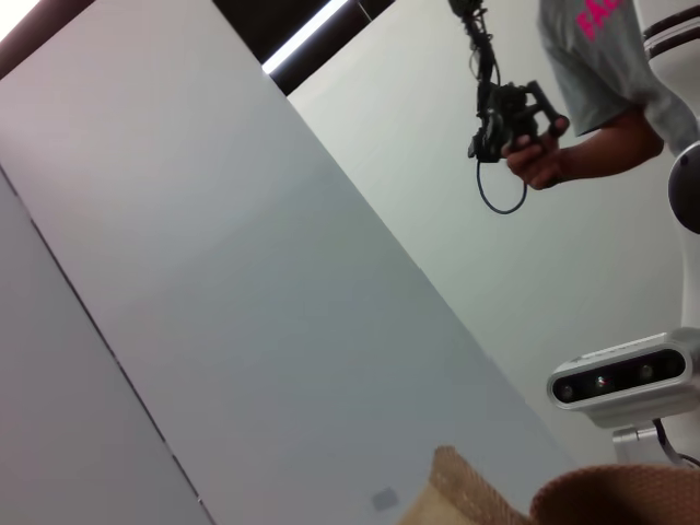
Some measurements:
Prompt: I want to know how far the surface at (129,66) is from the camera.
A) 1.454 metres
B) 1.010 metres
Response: B)

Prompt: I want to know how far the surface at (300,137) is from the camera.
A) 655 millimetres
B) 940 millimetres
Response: B)

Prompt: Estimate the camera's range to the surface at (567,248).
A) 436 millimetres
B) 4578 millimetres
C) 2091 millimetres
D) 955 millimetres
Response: C)

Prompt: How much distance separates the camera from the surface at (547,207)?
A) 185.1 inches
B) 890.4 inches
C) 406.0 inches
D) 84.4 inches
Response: D)

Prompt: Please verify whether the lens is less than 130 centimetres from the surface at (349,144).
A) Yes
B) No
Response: B)

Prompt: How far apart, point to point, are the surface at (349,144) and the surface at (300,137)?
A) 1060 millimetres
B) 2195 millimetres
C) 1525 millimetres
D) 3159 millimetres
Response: C)

